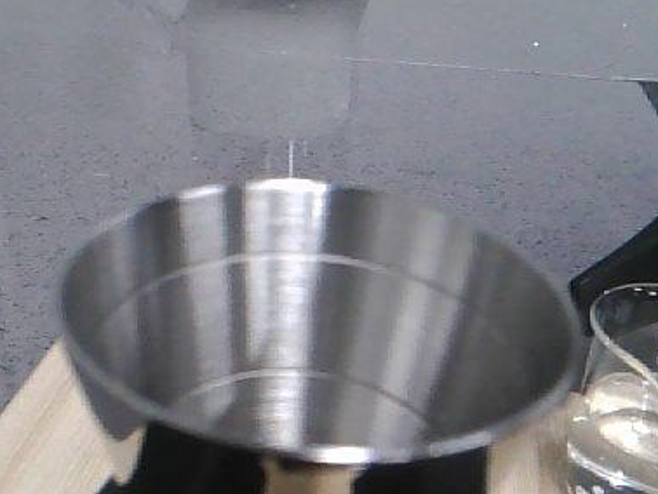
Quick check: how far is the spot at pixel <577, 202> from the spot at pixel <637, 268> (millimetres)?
Approximately 228 millimetres.
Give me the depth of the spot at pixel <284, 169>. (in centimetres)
Approximately 52.3 centimetres.
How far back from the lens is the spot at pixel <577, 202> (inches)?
Approximately 19.9 inches.
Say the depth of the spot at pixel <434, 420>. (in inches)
Approximately 3.8 inches.
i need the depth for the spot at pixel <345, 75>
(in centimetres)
Approximately 69.9 centimetres.
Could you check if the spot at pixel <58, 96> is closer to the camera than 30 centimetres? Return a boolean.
False
